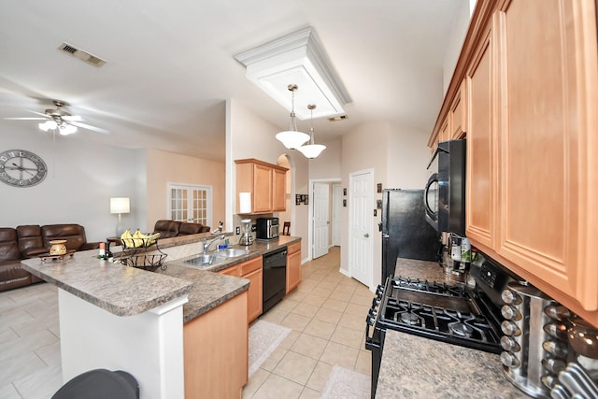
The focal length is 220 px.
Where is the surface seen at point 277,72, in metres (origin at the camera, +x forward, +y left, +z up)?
(2.15, 0.22, 1.26)

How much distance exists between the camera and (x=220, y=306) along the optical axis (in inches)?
54.0

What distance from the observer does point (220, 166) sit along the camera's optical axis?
25.4ft

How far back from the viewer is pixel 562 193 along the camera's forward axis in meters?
0.40

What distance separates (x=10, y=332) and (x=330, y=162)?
556 cm

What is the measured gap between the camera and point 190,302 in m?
1.29

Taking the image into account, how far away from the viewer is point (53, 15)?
1.68 metres

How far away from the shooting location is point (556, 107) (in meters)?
0.41

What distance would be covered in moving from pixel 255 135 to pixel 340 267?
3.29 meters

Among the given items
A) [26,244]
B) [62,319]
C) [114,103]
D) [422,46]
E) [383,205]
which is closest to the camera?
[62,319]

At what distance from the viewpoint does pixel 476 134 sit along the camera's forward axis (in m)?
0.86

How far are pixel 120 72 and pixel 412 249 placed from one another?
12.5 ft

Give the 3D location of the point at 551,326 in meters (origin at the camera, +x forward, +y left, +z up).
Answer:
(0.64, -0.75, -0.38)

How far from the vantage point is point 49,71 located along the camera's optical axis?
93.8 inches

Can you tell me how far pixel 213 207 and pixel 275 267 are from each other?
5.14 meters

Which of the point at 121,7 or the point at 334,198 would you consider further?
the point at 334,198

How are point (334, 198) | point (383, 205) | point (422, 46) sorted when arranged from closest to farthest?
point (422, 46) → point (383, 205) → point (334, 198)

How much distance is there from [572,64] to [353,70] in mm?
2221

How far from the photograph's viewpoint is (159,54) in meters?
2.16

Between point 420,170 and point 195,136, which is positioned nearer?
point 420,170

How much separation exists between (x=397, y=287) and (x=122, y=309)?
63.9 inches

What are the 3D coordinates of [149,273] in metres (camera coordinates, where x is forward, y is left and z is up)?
(1.22, 0.84, -0.41)

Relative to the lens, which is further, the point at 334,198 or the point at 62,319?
the point at 334,198
